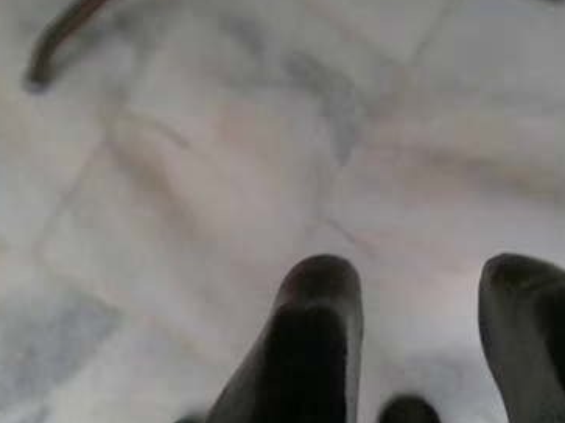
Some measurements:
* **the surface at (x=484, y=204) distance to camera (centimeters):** 62.5
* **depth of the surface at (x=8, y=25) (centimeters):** 88.0
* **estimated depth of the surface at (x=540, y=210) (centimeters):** 61.0
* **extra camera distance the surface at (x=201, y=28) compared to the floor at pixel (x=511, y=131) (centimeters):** 13.8
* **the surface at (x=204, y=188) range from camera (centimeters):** 71.0
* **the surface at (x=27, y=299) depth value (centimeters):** 74.2
